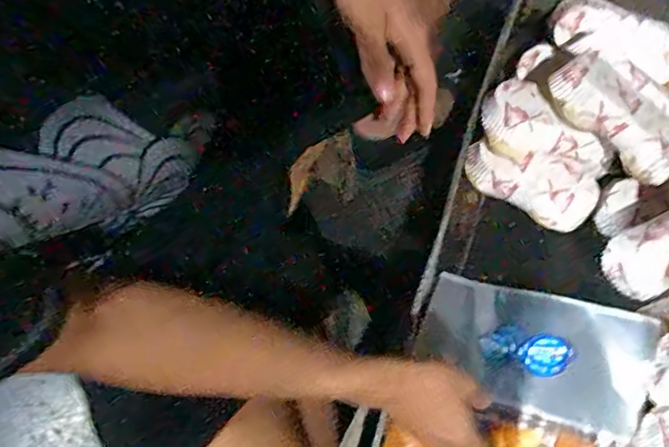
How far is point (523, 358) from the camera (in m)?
0.54
